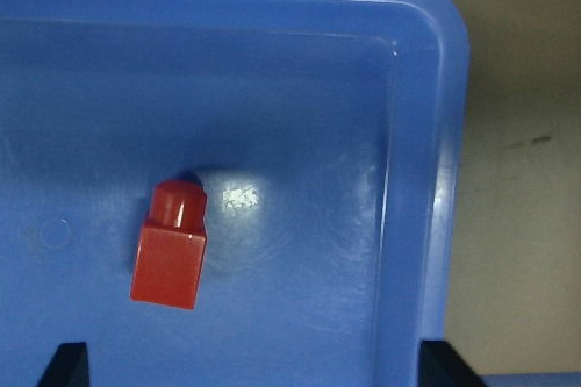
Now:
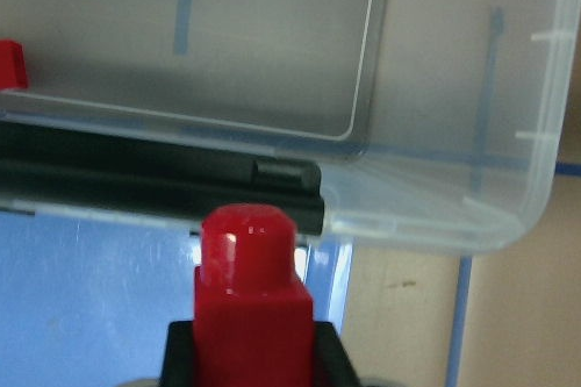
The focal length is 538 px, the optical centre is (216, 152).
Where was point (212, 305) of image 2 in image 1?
moved
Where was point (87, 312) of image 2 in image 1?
[77, 216]
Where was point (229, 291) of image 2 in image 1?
moved
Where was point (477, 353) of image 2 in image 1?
out of view
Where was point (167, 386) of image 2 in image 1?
on the gripper
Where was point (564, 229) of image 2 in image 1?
out of view
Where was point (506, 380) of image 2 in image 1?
out of view
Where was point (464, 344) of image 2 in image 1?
out of view
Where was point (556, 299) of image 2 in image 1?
out of view
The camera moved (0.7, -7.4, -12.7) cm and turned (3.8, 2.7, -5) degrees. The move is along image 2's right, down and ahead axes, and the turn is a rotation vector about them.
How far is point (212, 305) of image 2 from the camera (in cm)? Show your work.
Same point in image 1: it moved, so can't triangulate
Estimated depth ≈ 14.7 cm
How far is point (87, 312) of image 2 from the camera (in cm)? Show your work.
Same point in image 1: (77, 216)
Lens distortion: small
Corrected for the turn = (77, 216) rotated by (-3.8, -2.7, 5) degrees = (41, 240)
Shift in y = 240 - 312 = -72 px
Pixels from centre = 240 - 152 = 88 px
Depth = (focal length × move down - pixels from centre × move ahead) / shift = (538 × (-7.4) - 88 × (-12.7)) / (-72) = (-3981.2 - (-1117.6)) / (-72) = -2863.6 / (-72) = 39.8 cm
